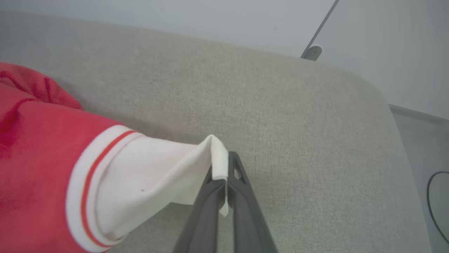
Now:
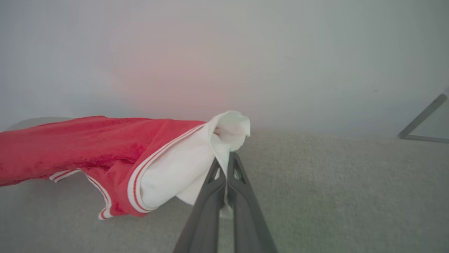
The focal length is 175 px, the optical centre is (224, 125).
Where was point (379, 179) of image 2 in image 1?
[276, 62]
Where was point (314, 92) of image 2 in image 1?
[249, 21]
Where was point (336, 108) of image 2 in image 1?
[263, 40]
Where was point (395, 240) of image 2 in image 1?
[276, 86]
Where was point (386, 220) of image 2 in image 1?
[274, 78]
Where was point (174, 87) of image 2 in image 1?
out of view
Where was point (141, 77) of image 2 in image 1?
out of view
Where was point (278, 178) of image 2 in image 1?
[214, 54]
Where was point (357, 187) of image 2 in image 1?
[262, 63]
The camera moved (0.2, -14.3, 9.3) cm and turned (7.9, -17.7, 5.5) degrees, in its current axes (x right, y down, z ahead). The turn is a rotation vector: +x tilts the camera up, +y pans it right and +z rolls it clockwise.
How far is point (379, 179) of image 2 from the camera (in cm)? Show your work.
Match in image 1: (276, 62)
Lens distortion: too large to triangulate
Depth by eye ≈ 18.9 cm
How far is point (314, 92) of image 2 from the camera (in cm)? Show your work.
Match in image 1: (249, 21)
Lens distortion: small
With the camera's turn undone = (249, 21) rotated by (-7.9, 17.7, -5.5) degrees = (295, 40)
Disparity in y = 40 - 92 = -52 px
Pixels from centre = 40 - 125 = -85 px
Depth = (focal length · move down - pixels from centre · move ahead) / disparity = (175 · (-14.3) - (-85) · 9.3) / (-52) = (-2502.5 - (-790.5)) / (-52) = -1712 / (-52) = 32.9 cm
